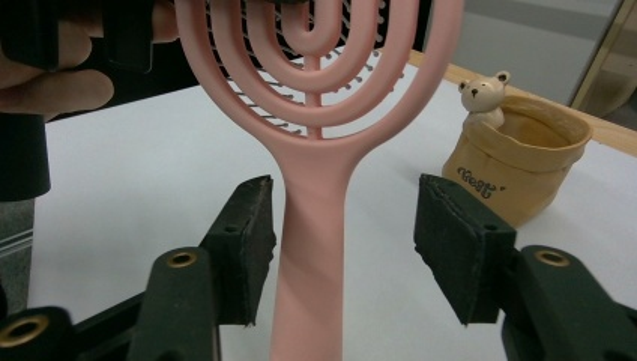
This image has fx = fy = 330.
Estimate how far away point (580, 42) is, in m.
1.138
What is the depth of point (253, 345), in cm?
19.4
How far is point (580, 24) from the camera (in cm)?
111.6
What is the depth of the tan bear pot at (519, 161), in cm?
22.2
